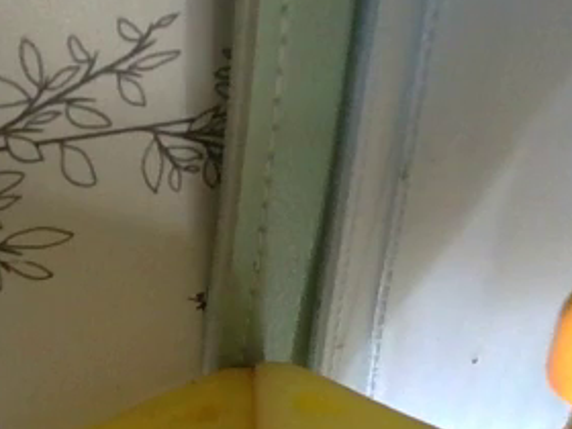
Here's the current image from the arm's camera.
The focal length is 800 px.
Prompt: How far apart, point to point, are the green cover located at (287, 97) and the spot at pixel (405, 307)?
Response: 4.1 cm.

Prompt: Check if the spot at pixel (423, 84) is closer to camera than the spot at pixel (491, 282). Write 1 for yes and 0 for no.
Response: 1

Prompt: I want to know how far the spot at pixel (287, 221) is from the spot at pixel (23, 148).
Response: 3.2 cm.

